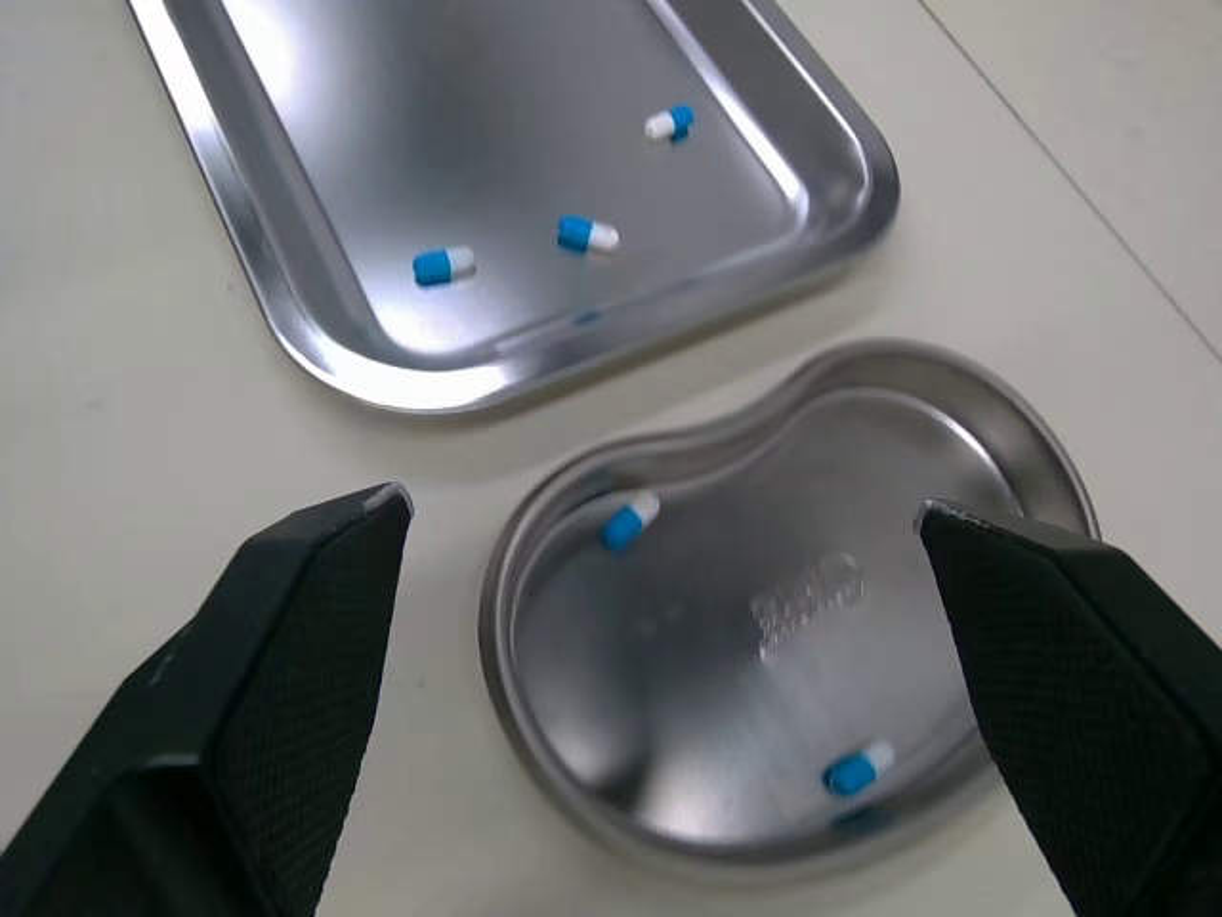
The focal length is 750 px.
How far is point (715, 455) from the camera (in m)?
0.207
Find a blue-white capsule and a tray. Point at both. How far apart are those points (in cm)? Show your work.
Blue-white capsule: pixel (625, 526), depth ≈ 20.2 cm
Tray: pixel (367, 134), depth ≈ 25.0 cm
Offset in the image plane ≈ 15.5 cm
Depth offset = 25.0 - 20.2 = 4.8 cm
Straight-line distance = sqrt(offset in the image plane^2 + depth offset^2) = sqrt(15.5^2 + 4.8^2) = 16.2 cm
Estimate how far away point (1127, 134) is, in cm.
30.9
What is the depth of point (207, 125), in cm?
21.4
